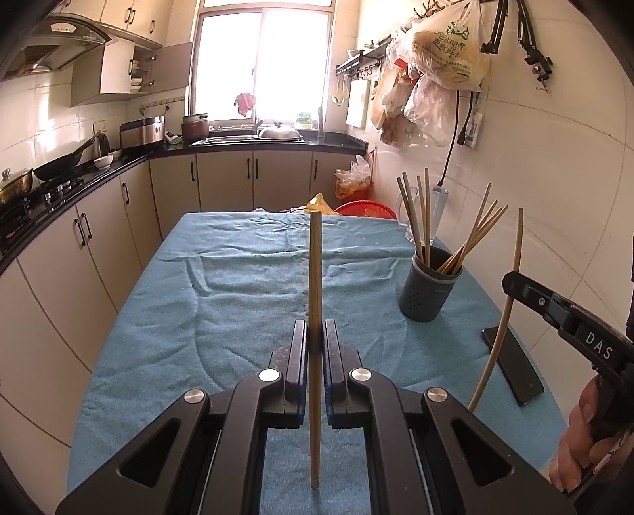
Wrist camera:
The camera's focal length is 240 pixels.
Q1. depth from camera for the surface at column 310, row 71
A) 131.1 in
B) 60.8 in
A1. B) 60.8 in

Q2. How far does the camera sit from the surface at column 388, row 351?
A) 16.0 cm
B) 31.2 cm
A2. B) 31.2 cm

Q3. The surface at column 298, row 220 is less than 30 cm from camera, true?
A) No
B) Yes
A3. A) No

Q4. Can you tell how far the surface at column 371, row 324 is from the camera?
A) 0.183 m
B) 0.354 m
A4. B) 0.354 m

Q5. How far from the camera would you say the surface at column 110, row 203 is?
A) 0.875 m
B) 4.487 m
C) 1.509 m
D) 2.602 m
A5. A) 0.875 m

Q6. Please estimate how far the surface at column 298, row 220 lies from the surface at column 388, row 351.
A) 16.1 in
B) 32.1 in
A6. A) 16.1 in

